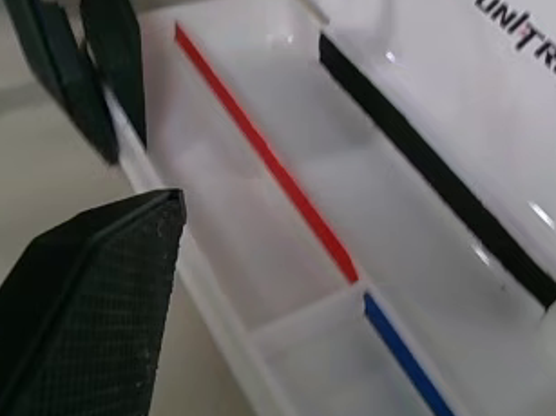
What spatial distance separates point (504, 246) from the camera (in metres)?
0.209

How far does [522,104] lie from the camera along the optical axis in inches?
8.15

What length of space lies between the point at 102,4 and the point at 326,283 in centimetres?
11.4

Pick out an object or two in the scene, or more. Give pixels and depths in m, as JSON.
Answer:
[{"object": "black strip", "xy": [450, 185], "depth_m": 0.220}]

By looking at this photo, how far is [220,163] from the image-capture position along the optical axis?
0.241m

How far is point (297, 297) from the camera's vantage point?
21.1 centimetres

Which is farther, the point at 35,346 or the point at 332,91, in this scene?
the point at 332,91

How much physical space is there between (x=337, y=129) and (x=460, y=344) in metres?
0.089

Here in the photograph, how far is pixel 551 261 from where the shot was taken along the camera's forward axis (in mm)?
202

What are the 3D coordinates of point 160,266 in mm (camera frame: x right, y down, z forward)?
(-15, 7, 96)

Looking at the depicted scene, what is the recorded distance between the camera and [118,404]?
8.1 cm

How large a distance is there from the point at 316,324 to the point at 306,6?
15.8 centimetres

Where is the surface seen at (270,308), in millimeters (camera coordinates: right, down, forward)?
(-2, 29, 210)

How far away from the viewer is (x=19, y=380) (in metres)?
0.063

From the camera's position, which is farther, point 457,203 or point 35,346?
point 457,203

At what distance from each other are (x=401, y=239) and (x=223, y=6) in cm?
12.0

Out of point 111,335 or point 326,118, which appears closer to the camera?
point 111,335

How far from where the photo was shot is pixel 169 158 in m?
0.242
